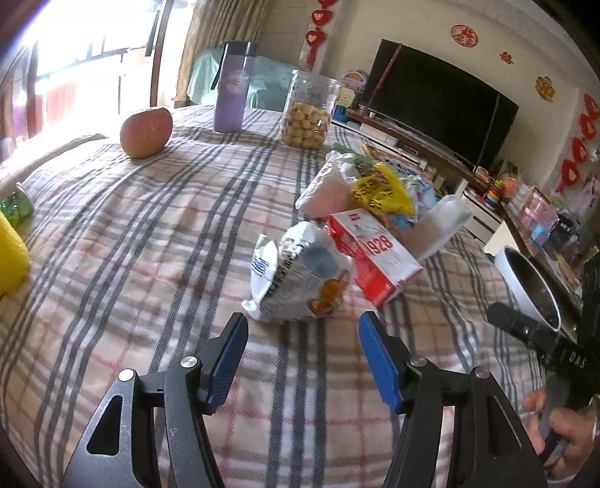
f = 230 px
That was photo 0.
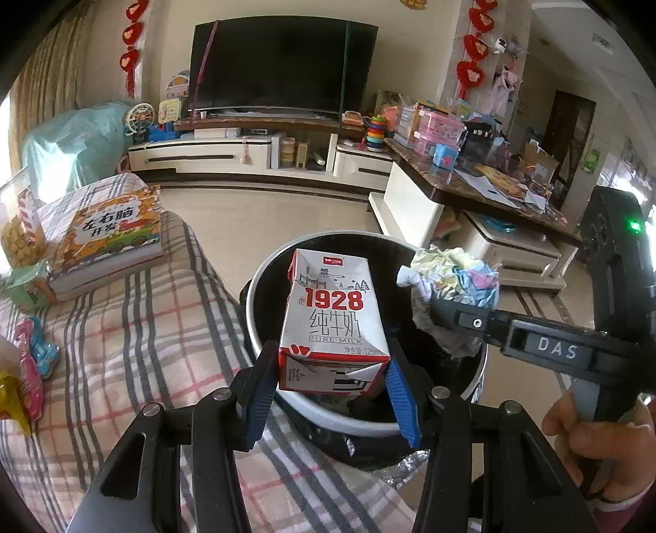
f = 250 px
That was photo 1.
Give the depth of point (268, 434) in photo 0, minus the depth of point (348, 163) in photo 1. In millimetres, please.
-1300 millimeters

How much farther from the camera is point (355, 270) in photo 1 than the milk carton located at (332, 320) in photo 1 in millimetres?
~32 millimeters

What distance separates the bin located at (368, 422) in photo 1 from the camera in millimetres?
~123 millimeters

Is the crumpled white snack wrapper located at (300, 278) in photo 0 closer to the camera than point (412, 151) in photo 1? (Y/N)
Y

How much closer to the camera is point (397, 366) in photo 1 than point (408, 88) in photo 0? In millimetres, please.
1175 millimeters

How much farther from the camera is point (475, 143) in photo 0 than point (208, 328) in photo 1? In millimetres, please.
1025 millimeters

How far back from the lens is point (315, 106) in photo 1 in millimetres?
~1290 millimeters

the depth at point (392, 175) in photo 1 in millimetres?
~1176 millimeters

